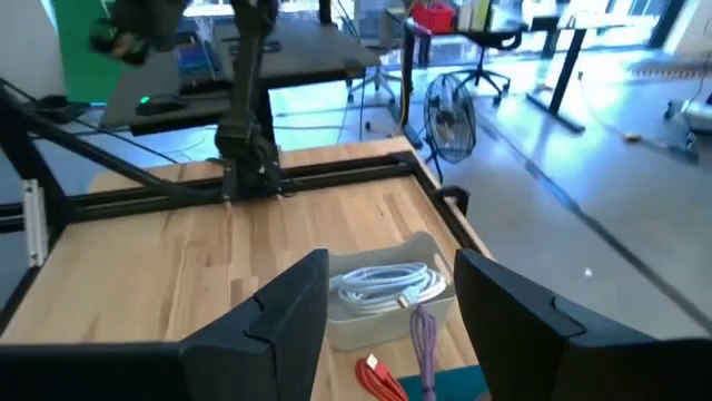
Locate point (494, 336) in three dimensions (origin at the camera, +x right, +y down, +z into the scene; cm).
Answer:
(3.0, 3.1, 8.1)

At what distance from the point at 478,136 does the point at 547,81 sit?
4.578ft

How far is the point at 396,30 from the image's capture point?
2.710 meters

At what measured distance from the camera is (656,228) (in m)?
1.997

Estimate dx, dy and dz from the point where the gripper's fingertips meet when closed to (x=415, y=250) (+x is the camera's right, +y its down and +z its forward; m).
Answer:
(0.076, 0.061, 0.481)

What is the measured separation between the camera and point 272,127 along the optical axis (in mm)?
1000

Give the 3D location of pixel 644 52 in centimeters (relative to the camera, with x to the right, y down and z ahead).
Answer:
(332.9, -174.7, 421.3)

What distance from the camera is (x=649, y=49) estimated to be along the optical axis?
4157mm

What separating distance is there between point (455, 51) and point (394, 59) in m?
0.680

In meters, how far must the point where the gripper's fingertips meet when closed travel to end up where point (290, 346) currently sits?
0.049

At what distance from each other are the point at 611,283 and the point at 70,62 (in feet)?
12.958

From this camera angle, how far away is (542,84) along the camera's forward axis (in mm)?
3563

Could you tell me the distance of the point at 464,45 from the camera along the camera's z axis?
3496 millimetres

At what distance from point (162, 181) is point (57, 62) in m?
3.167

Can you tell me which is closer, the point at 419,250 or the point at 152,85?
the point at 419,250

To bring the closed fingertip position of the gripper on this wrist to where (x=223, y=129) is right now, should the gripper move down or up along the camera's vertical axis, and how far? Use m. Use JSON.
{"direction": "up", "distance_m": 0.150}

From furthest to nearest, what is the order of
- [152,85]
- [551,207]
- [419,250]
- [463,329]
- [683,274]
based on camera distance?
1. [551,207]
2. [683,274]
3. [152,85]
4. [419,250]
5. [463,329]

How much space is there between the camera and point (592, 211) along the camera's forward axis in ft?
6.948

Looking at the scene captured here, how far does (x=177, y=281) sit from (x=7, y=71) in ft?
10.802

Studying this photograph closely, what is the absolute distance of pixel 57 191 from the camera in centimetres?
66.0

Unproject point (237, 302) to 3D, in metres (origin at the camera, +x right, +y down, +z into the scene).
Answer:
(-0.194, 0.157, 0.560)

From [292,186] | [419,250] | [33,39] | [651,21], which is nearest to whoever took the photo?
[419,250]

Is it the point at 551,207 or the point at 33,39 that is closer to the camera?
the point at 551,207

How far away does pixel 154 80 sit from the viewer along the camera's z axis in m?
1.101

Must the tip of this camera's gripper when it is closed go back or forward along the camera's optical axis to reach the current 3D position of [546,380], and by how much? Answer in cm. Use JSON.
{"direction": "back", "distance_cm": 4.6}

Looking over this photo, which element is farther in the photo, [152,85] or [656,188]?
[656,188]

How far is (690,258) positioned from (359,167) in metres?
1.971
